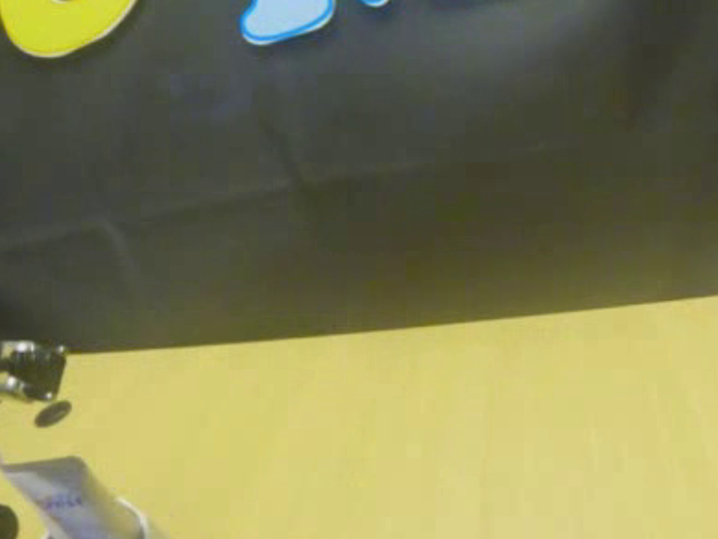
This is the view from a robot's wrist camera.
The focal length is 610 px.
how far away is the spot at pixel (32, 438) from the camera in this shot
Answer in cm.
About 65.8 cm.
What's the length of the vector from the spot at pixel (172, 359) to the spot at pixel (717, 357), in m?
About 0.658 m.
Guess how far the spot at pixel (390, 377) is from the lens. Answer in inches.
About 23.8 in.
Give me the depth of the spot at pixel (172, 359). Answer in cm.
About 76.6 cm.
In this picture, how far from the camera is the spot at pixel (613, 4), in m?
About 0.488 m.
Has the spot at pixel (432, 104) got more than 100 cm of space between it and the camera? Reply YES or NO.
NO.
